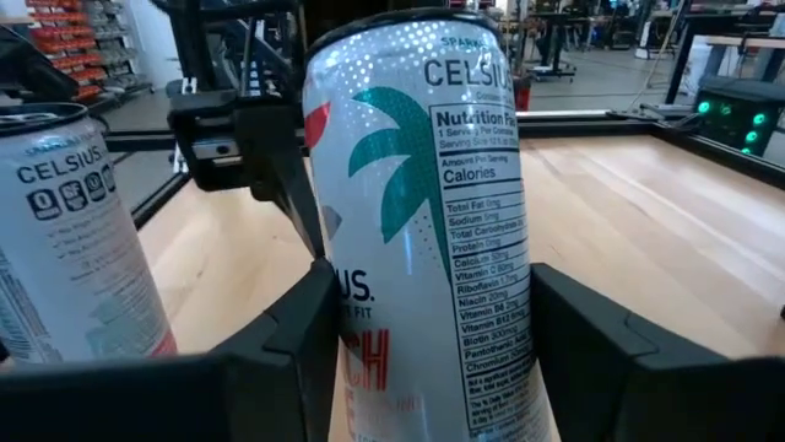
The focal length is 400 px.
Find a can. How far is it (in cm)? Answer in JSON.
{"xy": [417, 233], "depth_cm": 8.4}
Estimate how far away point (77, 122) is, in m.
0.147
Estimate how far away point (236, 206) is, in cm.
44.1
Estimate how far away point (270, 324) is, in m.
0.072
